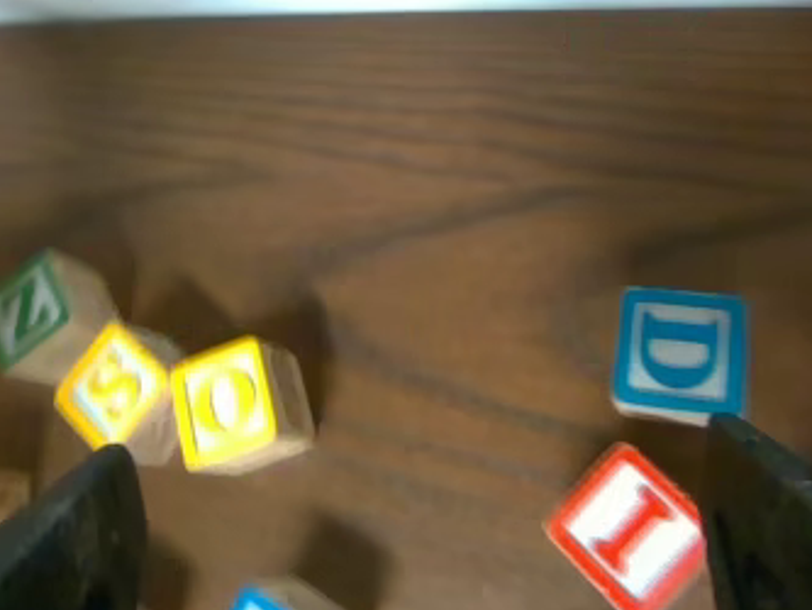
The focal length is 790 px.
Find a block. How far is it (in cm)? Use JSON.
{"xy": [625, 530], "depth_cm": 18.7}
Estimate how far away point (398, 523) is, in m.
0.23
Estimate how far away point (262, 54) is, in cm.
30.5
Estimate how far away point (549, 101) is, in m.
0.26
